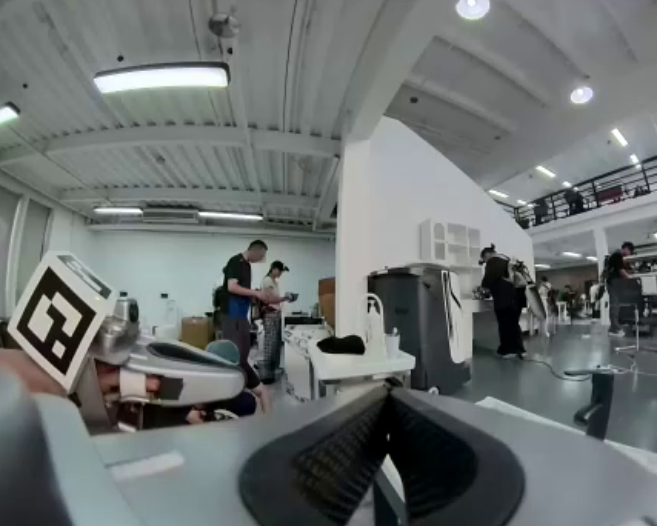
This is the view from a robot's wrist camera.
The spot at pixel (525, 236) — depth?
Looks like 11.6 feet.

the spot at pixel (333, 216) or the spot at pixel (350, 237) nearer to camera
The spot at pixel (350, 237).

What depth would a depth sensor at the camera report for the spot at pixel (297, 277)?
Roughly 14.9 feet from the viewpoint.

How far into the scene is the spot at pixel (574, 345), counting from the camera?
About 6.6 feet.

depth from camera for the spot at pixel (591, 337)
6.9 feet.

